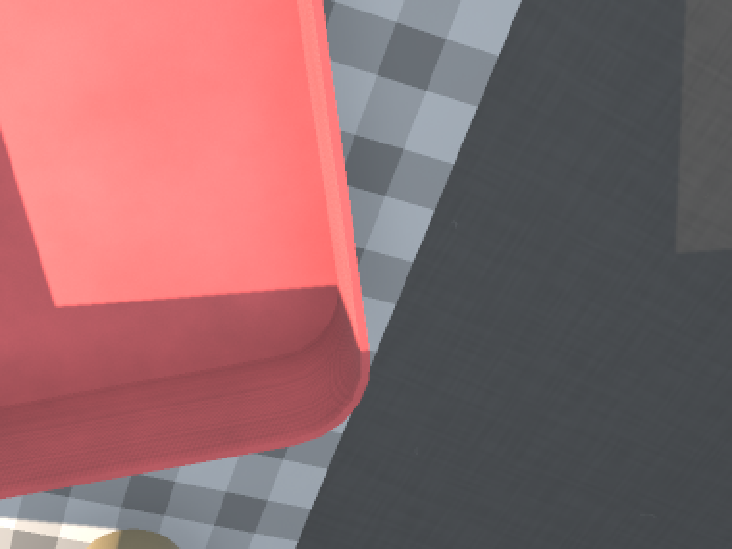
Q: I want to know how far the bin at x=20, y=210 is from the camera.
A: Roughly 410mm
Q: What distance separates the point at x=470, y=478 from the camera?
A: Roughly 524mm
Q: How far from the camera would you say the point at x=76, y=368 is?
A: Roughly 448mm
